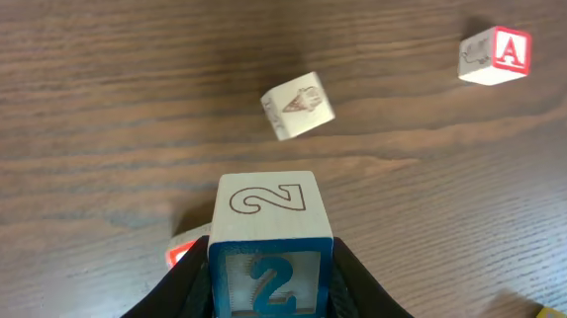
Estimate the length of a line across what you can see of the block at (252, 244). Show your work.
Physical span ≈ 2.9 cm
Opposite edges: (209, 244), (332, 244)
Span in the image = 332 - 209 = 123 px
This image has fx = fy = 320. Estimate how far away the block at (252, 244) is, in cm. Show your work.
Depth = focal length * physical span / span in the image = 320 * 2.9 / 123 = 7.5 cm
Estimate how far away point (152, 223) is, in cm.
19.3
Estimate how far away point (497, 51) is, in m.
0.21
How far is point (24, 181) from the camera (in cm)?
18.1
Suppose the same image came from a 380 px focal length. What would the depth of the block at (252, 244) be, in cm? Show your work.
Depth = focal length * physical span / span in the image = 380 * 2.9 / 123 = 9.0 cm
